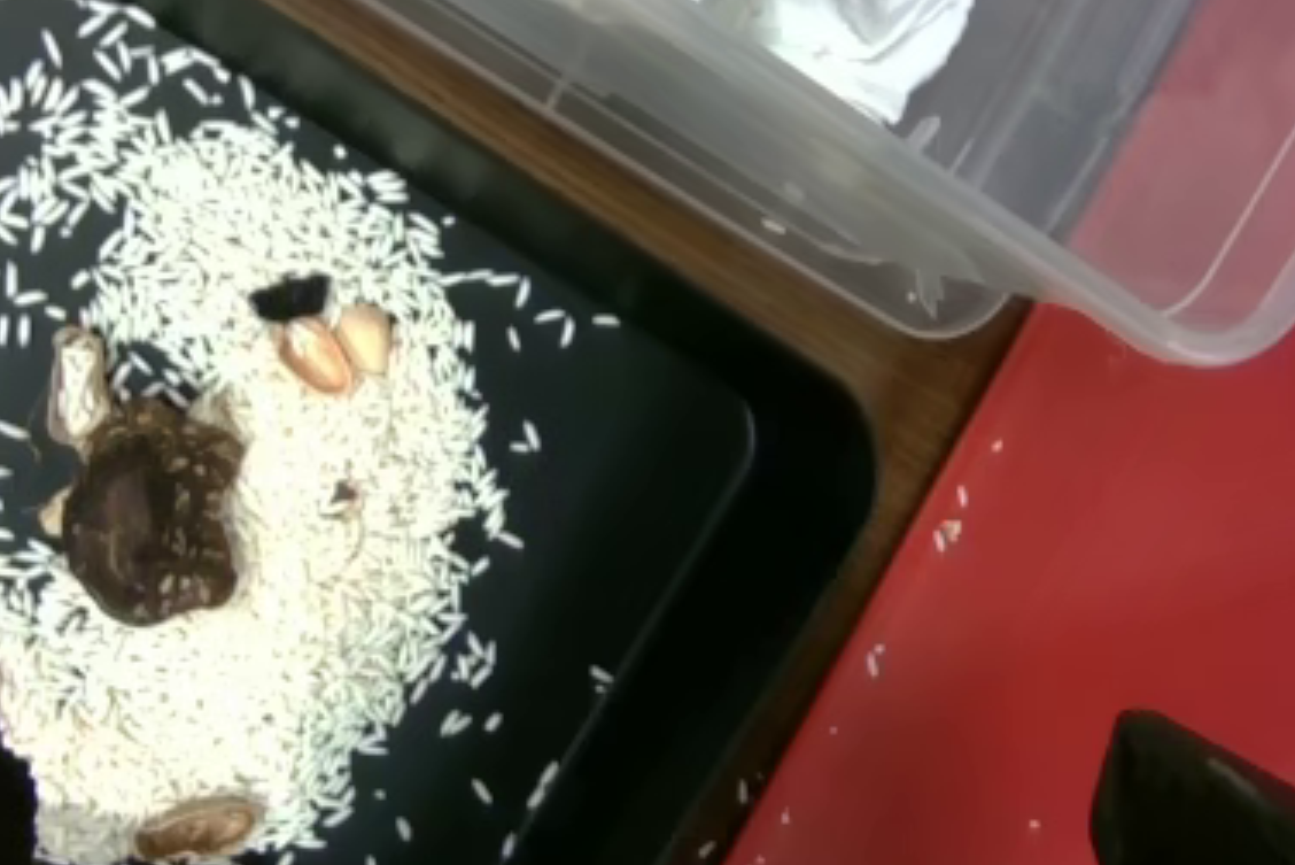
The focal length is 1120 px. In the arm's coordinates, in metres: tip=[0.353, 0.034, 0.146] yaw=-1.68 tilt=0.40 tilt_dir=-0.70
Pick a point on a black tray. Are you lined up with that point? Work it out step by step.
Black tray: pixel (693, 511)
Spot straight below the gripper: (397, 447)
Gap right in the image ≈ 0.069 m
Gap up in the image ≈ -0.019 m
Image right, in the arm's axes = (cos(yaw), sin(yaw)) = (cos(-1.68), sin(-1.68)) = (-0.109, -0.994)
Image up, in the arm's axes = (-sin(yaw), cos(yaw)) = (0.994, -0.109)
Move = gap right × image right + gap up × image up = 0.069 × (-0.109, -0.994) + (-0.019) × (0.994, -0.109) = (-0.026, -0.067) m
Goal = tip + move = (0.353, 0.034) + (-0.026, -0.067) = (0.327, -0.033) m
Distance to move = √((-0.026)² + (-0.067)²) = 0.072 m
Lined up (within 0.02 m)? 0.072 ≥ 0.02, so no
